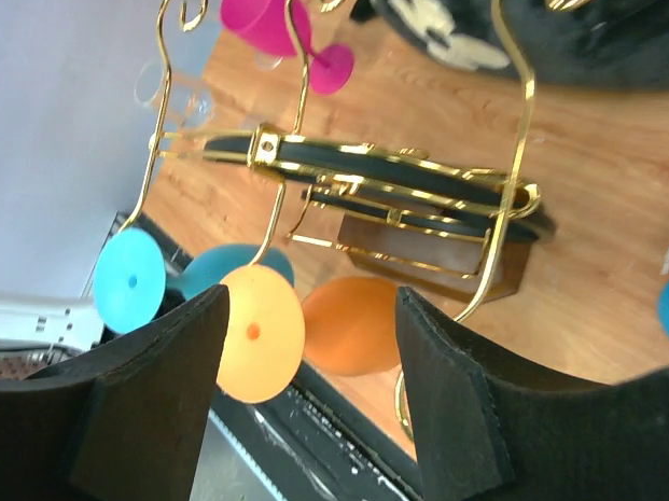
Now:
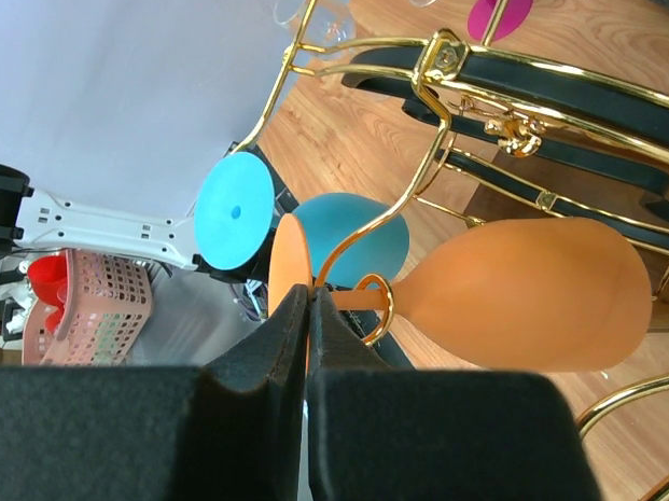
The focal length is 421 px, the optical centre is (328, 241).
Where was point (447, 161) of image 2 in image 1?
[312, 199]
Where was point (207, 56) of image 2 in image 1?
[74, 137]
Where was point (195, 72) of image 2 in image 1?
[64, 154]
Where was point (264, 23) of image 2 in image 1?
[127, 98]
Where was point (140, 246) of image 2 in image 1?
[36, 337]
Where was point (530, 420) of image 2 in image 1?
on the gripper
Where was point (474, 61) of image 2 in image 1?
[286, 147]
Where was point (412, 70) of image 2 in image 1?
[246, 156]
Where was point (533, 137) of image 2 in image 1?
[352, 181]
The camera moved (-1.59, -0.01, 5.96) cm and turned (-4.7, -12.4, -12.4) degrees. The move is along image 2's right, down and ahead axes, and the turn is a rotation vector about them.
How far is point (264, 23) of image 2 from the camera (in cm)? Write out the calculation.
Same point in image 1: (127, 98)
Lens distortion: small
Without the rotation = (127, 98) rotated by (4.7, 12.4, 12.4) degrees = (261, 40)
Shift in y = 40 - 23 = 17 px
Pixels from centre = 40 - 241 = -201 px
Depth = (focal length × move down - pixels from centre × move ahead) / shift = (421 × (-0.01) - (-201) × 5.96) / 17 = (-4.21 - (-1197.96)) / 17 = 1193.75 / 17 = 70.2 cm
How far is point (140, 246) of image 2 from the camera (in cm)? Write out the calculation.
Same point in image 1: (36, 337)
Lens distortion: small
Without the rotation = (36, 337) rotated by (4.7, 12.4, 12.4) degrees = (148, 245)
Shift in x = 148 - 140 = 8 px, too small to triangulate
Depth by eye ≈ 48.8 cm
